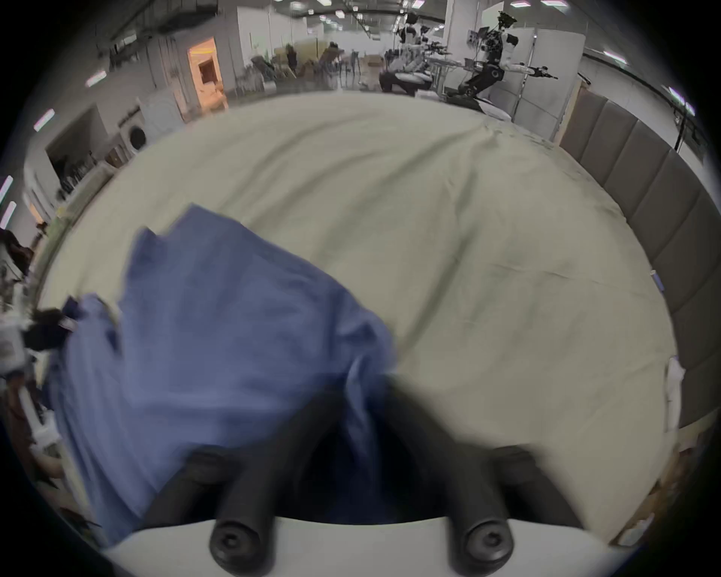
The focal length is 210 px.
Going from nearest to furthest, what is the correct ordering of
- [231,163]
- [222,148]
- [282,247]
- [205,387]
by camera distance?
[205,387] < [282,247] < [231,163] < [222,148]

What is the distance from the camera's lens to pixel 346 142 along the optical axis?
261 mm

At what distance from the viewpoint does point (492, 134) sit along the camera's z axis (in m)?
0.36

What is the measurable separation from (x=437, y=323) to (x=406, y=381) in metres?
0.04

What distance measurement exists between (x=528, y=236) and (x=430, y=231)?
121mm

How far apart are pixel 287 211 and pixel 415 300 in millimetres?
137

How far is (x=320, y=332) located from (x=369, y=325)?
0.091 ft

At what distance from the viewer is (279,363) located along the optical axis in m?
0.11

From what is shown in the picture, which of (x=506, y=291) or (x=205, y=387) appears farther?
(x=506, y=291)

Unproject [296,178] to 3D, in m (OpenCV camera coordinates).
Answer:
(-0.070, -0.121, 0.208)

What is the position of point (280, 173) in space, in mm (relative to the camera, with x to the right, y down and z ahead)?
(-93, -135, 216)

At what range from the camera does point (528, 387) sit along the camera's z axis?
107mm

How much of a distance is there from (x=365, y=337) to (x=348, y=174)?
0.18 metres

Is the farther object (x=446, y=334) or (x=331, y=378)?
(x=446, y=334)

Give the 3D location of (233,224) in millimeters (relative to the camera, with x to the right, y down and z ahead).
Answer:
(-112, -57, 162)

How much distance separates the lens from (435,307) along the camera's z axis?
0.448ft

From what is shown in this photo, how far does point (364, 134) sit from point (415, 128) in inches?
4.35

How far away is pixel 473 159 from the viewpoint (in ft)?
0.84

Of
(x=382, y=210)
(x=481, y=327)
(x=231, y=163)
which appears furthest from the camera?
(x=231, y=163)

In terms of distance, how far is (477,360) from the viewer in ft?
0.39

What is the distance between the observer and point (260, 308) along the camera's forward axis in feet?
0.41

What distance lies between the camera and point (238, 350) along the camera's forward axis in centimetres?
11.3

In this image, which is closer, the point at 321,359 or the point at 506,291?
the point at 321,359
